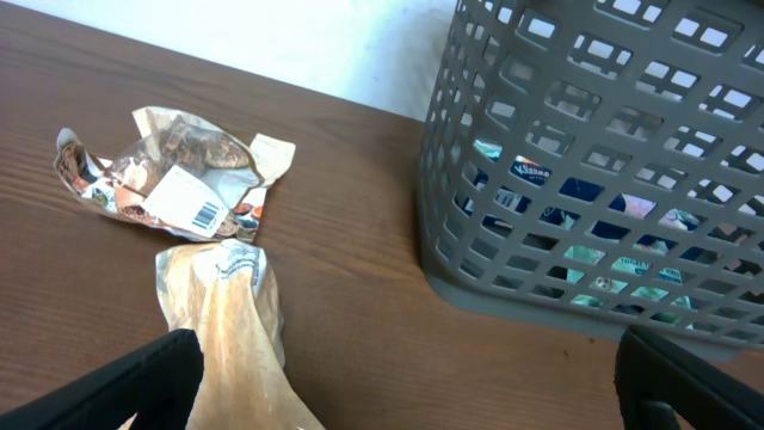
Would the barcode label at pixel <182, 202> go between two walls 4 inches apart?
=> Yes
